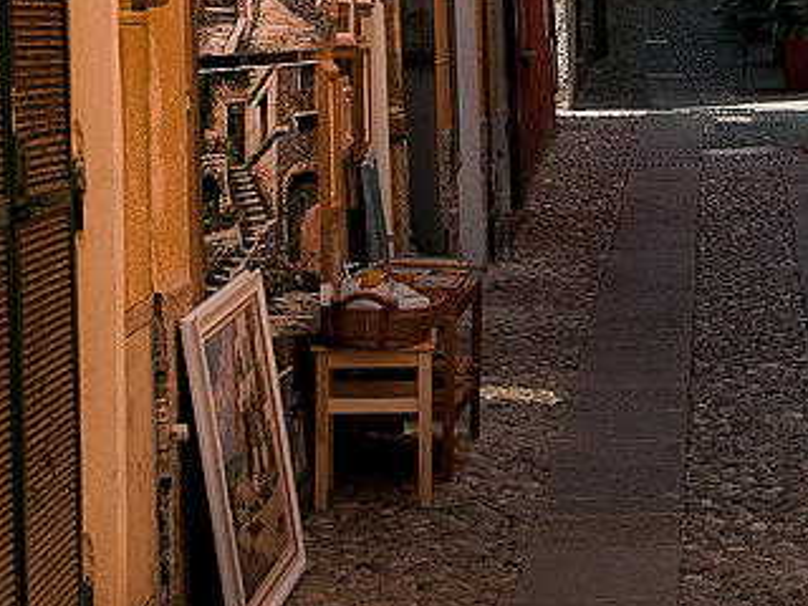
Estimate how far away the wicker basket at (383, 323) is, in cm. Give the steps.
Endpoints: (319, 320), (435, 326)
Physical size ≈ 37.4 cm
Size in pixels = √((435 − 319)² + (326 − 320)²) = 116 px
Focal length ≈ 2470 px
Distance from the camera = focal length × physical size / size in pixels = 2470 × 37.4 / 116 = 796.4 cm
